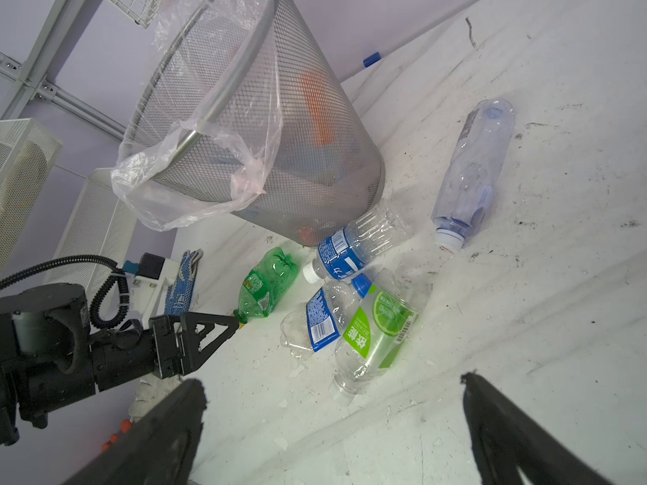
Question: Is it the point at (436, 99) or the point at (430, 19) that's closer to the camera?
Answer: the point at (436, 99)

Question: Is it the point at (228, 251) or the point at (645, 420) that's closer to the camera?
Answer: the point at (645, 420)

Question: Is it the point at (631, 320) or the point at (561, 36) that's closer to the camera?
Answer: the point at (631, 320)

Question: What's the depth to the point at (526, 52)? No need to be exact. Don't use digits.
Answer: thirty-seven centimetres

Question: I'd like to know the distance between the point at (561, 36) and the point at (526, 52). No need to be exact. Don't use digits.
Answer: four centimetres

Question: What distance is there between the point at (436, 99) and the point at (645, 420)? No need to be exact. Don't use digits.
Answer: forty-two centimetres

